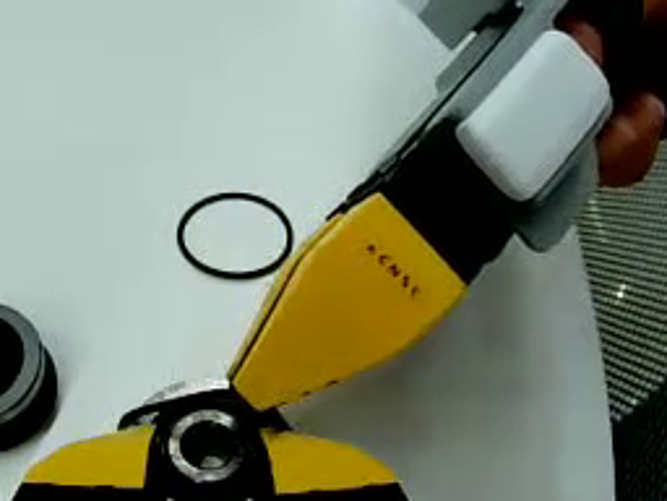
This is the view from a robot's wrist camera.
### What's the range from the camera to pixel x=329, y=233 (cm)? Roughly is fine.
11 centimetres

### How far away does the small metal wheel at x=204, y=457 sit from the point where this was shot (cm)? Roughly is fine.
13 centimetres

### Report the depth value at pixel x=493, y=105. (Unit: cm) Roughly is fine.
10 centimetres

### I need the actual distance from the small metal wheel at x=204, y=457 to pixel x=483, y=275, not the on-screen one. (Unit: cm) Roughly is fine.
12 centimetres

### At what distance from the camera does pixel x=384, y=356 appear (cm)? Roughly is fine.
11 centimetres

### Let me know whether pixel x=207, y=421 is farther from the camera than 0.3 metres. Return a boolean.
false

